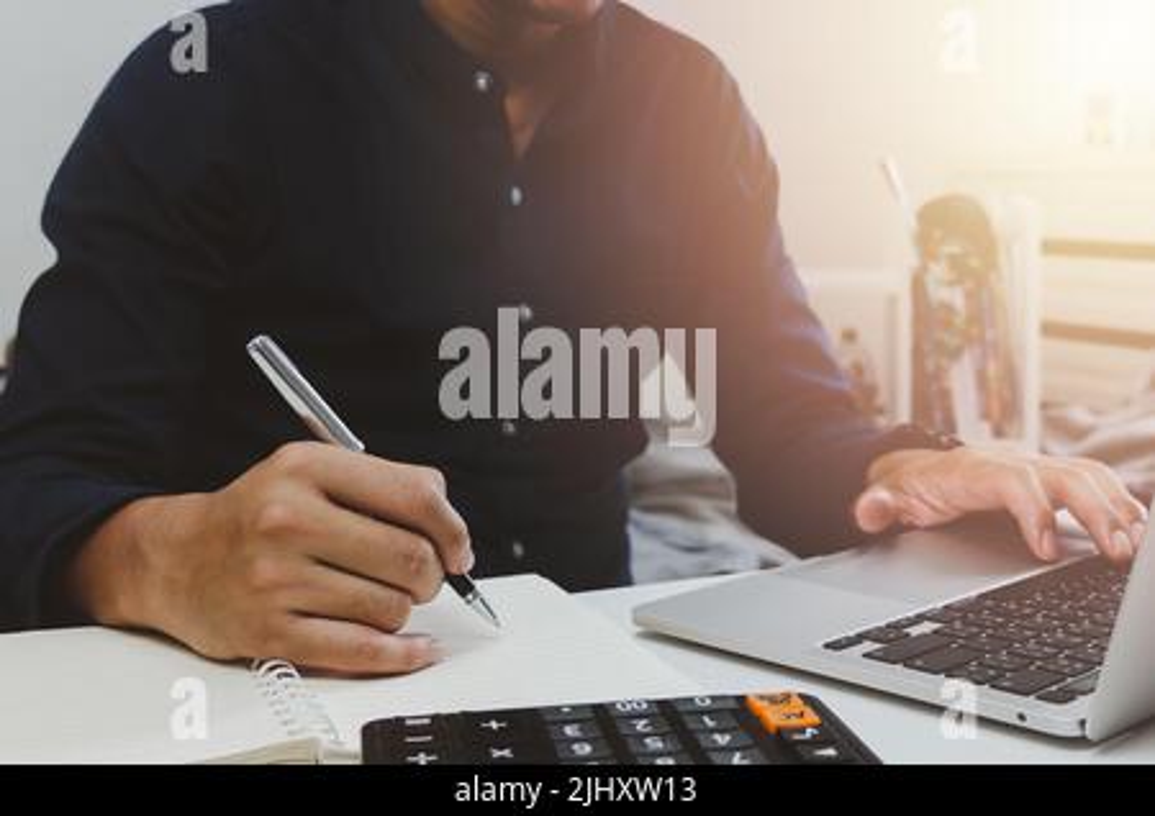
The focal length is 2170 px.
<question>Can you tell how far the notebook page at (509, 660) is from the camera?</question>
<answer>77.0 cm.</answer>
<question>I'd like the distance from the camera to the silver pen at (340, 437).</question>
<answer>79.4 cm.</answer>
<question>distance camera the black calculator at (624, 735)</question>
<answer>67.5 cm.</answer>
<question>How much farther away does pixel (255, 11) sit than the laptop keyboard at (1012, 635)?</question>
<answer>34.6 cm.</answer>
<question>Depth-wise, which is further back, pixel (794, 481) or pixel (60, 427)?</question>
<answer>Pixel (794, 481).</answer>
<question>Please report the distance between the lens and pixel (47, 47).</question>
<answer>109.3 cm.</answer>
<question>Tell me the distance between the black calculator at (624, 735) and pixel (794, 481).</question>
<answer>49.7 cm.</answer>
